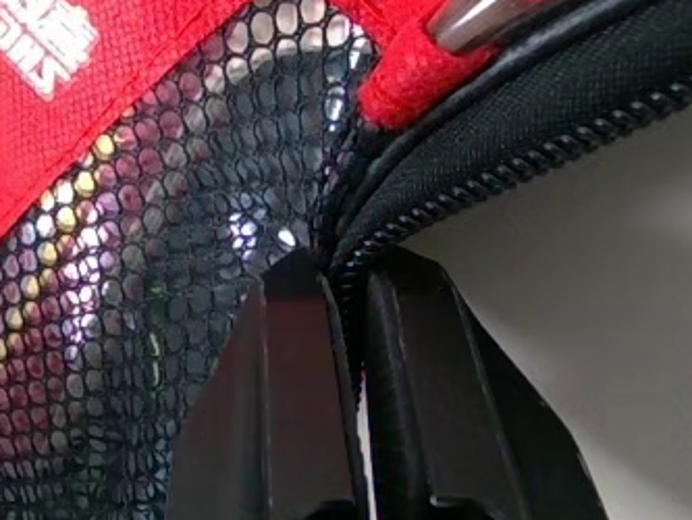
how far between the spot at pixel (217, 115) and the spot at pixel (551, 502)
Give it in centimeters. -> My estimate is 6cm.
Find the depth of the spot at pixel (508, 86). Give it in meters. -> Depth: 0.07m.
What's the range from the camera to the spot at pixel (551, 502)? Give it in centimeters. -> 6cm.
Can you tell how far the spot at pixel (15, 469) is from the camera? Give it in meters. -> Approximately 0.13m.
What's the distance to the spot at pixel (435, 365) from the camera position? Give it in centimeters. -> The camera is 7cm from the spot at pixel (435, 365).
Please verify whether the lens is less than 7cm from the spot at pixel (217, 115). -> No.
